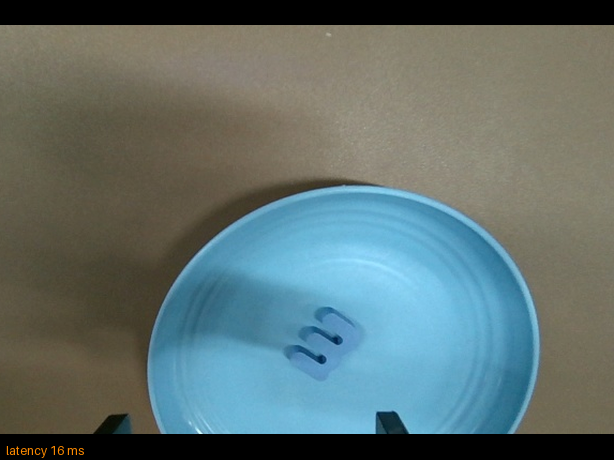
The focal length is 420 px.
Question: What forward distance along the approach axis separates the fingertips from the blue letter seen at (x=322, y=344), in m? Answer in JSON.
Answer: {"value_m": 0.055}

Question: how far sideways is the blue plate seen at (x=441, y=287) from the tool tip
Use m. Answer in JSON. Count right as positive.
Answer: {"right_m": 0.095}

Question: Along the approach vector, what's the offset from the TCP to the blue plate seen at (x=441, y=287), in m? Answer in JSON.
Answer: {"value_m": 0.057}

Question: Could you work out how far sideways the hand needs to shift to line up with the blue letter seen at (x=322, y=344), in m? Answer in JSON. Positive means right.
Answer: {"right_m": 0.033}

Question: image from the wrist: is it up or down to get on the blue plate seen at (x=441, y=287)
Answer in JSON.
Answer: {"value": "up"}

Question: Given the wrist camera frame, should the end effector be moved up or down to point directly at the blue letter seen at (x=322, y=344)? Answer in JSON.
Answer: {"value": "up"}

